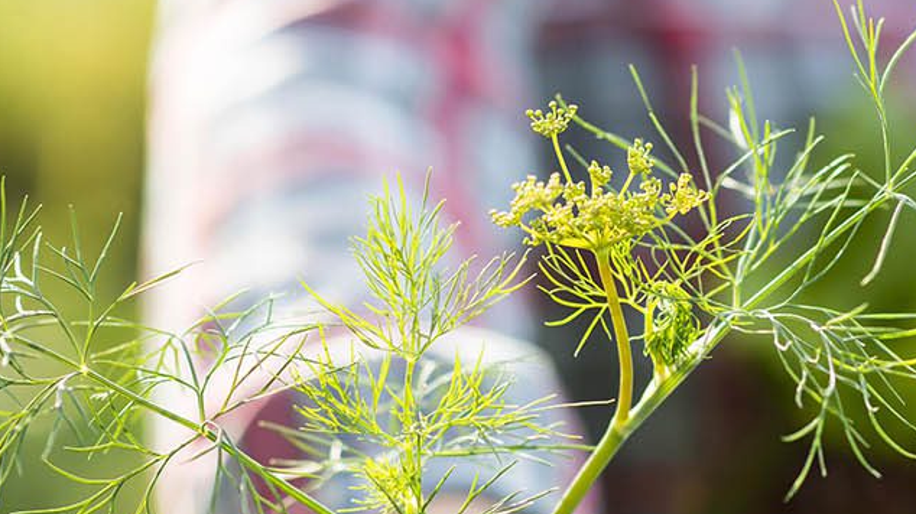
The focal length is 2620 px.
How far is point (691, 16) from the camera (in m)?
1.351
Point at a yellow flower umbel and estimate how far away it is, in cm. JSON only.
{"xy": [601, 228], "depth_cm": 54.7}
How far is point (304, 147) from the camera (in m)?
0.954
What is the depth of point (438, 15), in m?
1.152
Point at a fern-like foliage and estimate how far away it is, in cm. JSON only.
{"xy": [455, 406], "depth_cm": 62.9}
